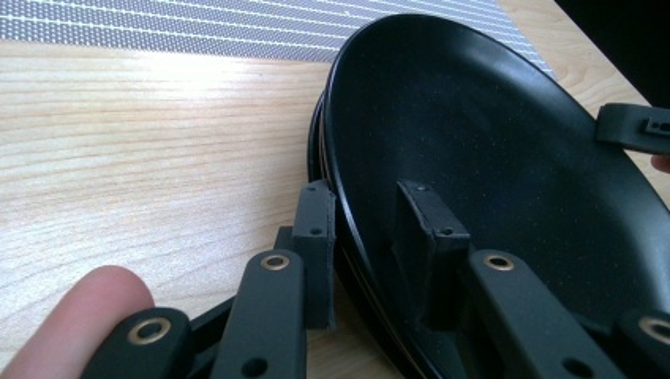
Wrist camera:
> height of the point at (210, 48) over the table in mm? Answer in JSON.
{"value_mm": 0}
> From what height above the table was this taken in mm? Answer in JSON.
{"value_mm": 130}
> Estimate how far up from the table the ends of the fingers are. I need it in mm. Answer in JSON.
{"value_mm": 42}
